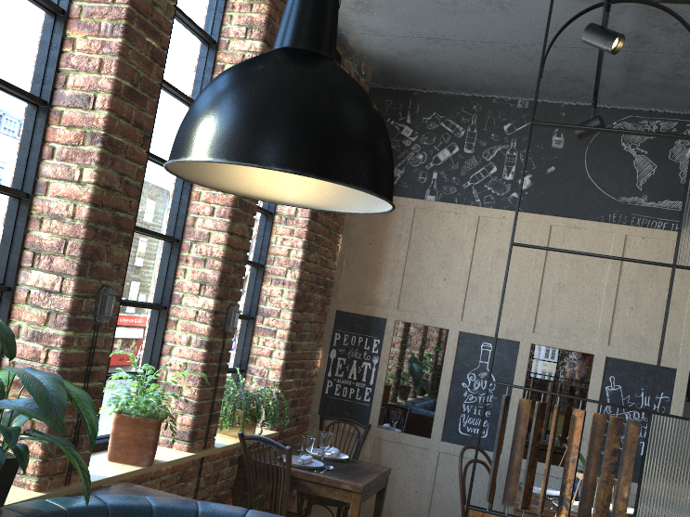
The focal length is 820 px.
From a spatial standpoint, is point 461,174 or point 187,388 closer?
point 187,388

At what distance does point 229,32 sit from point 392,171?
8.65 ft

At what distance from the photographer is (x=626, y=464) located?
3.70 meters

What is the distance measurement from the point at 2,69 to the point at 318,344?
345 centimetres

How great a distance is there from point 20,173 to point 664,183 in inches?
164

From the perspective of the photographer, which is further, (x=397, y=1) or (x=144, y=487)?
(x=397, y=1)

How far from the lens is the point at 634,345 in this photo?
5405 millimetres

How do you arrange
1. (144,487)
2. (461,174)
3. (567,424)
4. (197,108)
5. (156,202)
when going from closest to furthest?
(197,108), (144,487), (156,202), (567,424), (461,174)

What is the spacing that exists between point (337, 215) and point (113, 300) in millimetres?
2957

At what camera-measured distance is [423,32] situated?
190 inches

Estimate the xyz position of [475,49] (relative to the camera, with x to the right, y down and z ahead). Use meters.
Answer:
(0.78, -1.25, 4.98)

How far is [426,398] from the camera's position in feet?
18.7

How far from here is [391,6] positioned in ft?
14.9

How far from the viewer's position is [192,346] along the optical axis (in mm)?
4016

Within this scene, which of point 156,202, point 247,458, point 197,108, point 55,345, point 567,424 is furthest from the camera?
point 567,424

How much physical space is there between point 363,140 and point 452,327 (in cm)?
414

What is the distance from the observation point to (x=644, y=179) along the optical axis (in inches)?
218

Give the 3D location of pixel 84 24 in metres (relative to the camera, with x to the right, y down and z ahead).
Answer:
(-0.95, -0.85, 2.95)

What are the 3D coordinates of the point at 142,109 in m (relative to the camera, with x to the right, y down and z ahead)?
(-0.77, -0.57, 3.09)

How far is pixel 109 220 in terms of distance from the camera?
9.78 feet

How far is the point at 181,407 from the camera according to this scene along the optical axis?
399 centimetres

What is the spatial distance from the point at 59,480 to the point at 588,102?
4253 millimetres

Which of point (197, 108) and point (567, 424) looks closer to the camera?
point (197, 108)
